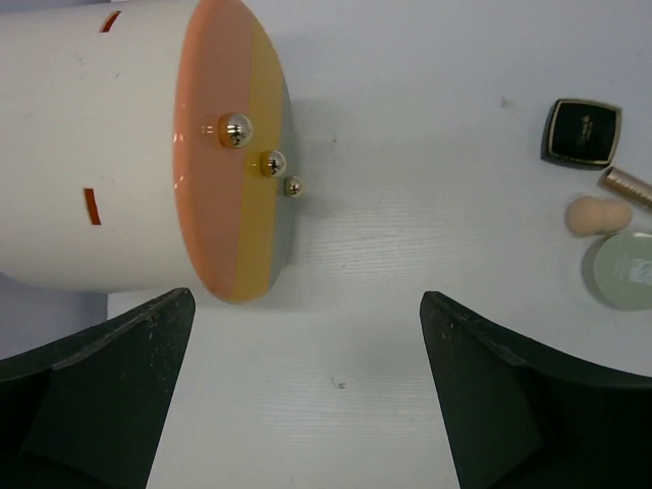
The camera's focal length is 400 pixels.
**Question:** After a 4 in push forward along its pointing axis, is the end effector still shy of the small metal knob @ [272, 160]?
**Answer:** yes

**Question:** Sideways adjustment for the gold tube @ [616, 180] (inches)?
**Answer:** Around 11.7 in to the right.

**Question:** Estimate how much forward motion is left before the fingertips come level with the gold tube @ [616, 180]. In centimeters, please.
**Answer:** Still 22.1 cm.

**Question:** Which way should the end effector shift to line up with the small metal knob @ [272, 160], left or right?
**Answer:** I'd say left.

